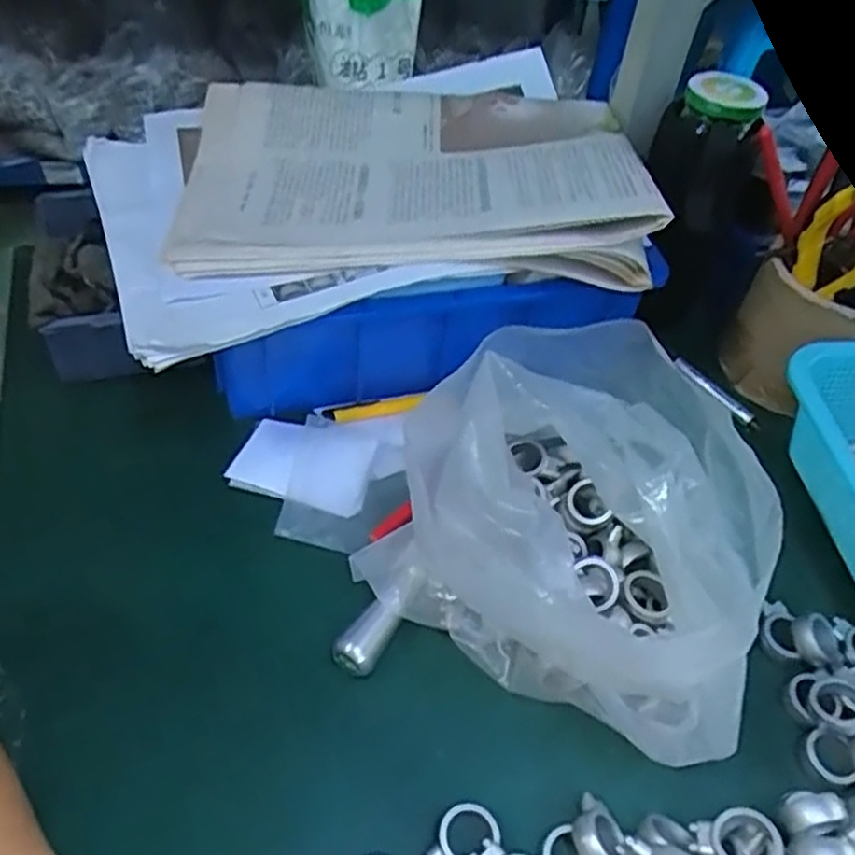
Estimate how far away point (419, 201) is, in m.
0.443
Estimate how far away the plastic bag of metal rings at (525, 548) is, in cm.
34.7
